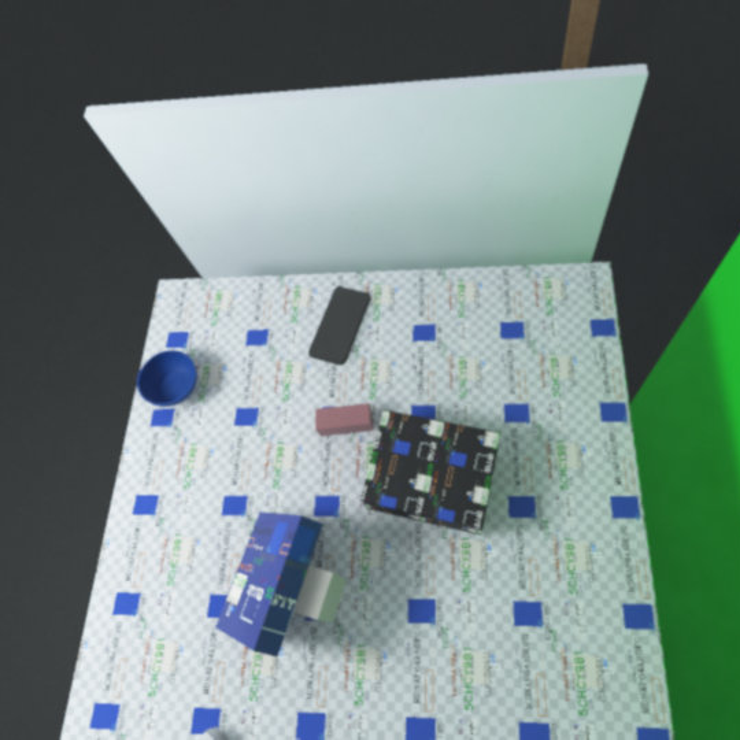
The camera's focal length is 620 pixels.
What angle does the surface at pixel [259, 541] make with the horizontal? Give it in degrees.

48

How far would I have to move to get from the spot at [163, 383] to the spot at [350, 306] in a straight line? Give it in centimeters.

35.5

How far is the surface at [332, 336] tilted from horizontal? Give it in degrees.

0

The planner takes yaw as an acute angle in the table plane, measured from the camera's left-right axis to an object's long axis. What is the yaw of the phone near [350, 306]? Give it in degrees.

71

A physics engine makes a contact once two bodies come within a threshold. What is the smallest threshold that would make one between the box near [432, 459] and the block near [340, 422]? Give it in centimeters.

2.2

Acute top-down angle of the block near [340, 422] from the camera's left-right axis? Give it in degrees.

3

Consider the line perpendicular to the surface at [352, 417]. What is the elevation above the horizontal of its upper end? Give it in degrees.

89

